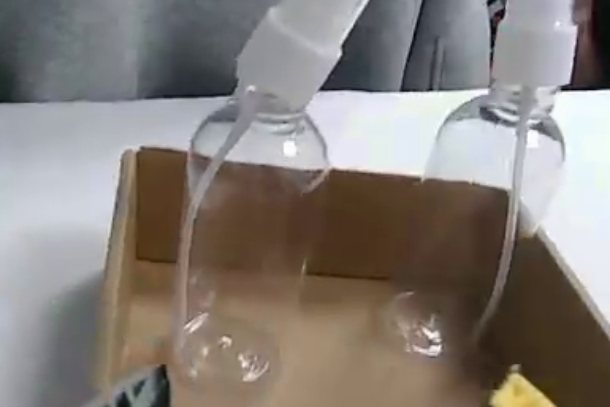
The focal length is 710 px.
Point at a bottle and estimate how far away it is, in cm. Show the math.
Position in the image: (499, 141)
Opposite edges: (443, 127), (563, 167)
Size in the image = sqrt((563 - 443)^2 + (167 - 127)^2) = 126 px
Actual size ≈ 3.5 cm
Distance = focal length * actual size / size in the image = 710 * 3.5 / 126 = 19.7 cm
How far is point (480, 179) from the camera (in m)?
0.212
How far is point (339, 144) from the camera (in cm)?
38.7
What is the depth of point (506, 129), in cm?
20.0
